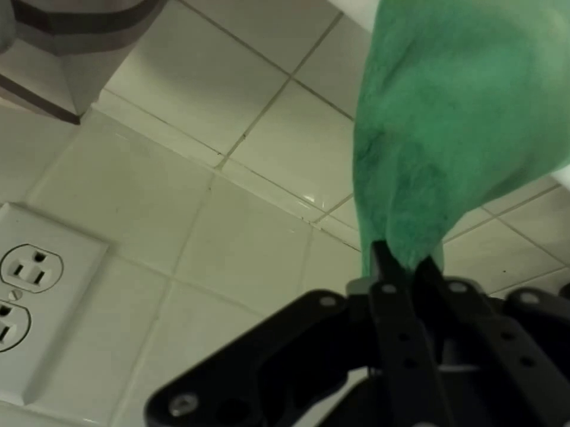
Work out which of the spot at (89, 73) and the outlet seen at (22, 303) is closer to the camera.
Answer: the spot at (89, 73)
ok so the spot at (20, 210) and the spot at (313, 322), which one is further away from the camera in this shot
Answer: the spot at (20, 210)
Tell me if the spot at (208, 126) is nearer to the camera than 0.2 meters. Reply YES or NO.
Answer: NO
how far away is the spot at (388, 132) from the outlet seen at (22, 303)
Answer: 0.254 meters
